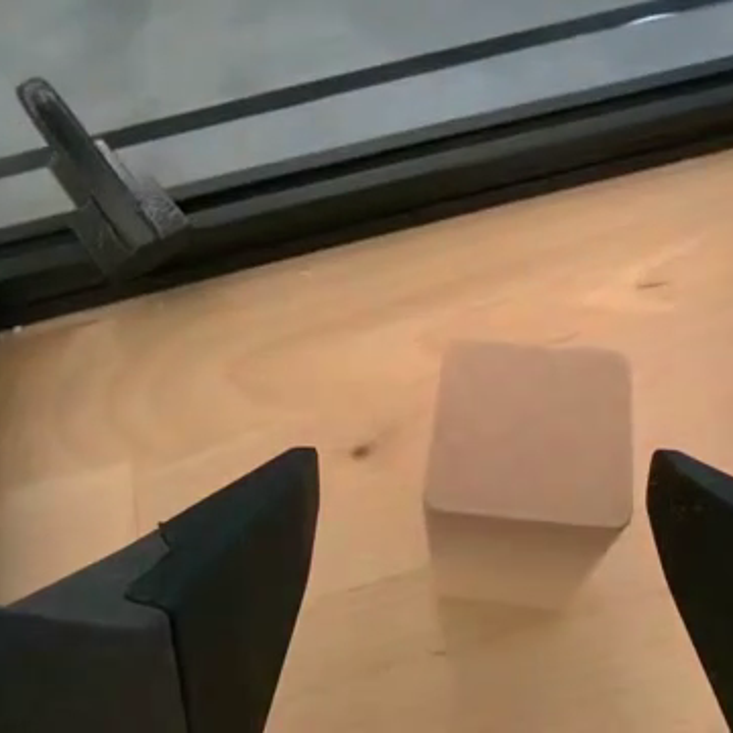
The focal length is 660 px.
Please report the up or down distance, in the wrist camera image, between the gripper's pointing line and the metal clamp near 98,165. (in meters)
0.047 m up
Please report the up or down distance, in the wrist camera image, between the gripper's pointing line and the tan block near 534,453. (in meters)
0.010 m up
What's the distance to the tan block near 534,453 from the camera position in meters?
0.099 m
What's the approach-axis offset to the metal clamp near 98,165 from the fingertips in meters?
0.090 m
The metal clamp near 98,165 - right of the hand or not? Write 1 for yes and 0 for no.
0
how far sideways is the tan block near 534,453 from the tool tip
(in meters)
0.007 m to the right
